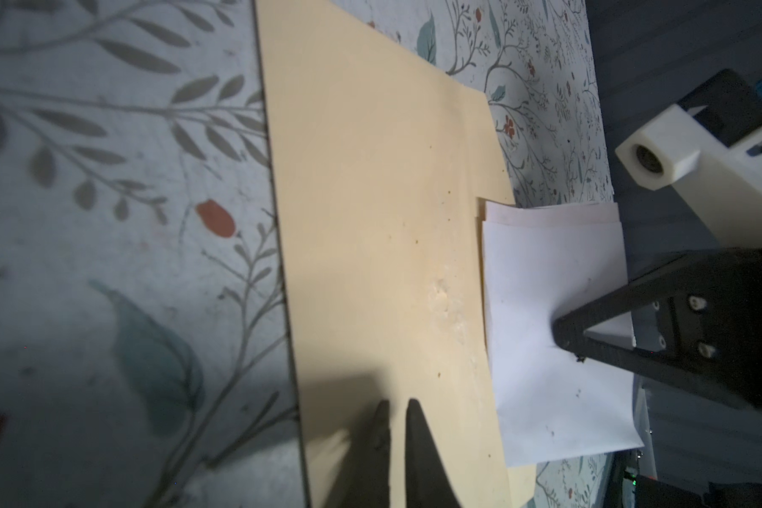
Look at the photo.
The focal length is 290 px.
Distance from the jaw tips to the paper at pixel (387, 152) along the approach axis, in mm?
roughly 56 millimeters

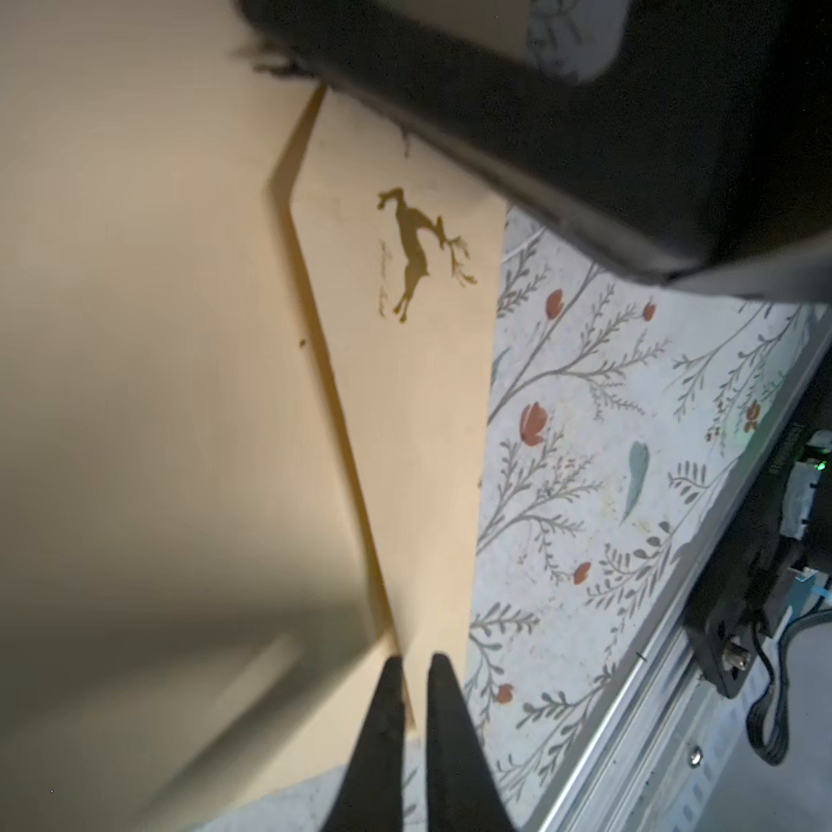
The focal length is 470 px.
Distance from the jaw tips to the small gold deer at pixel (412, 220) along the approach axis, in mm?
roughly 45 millimeters

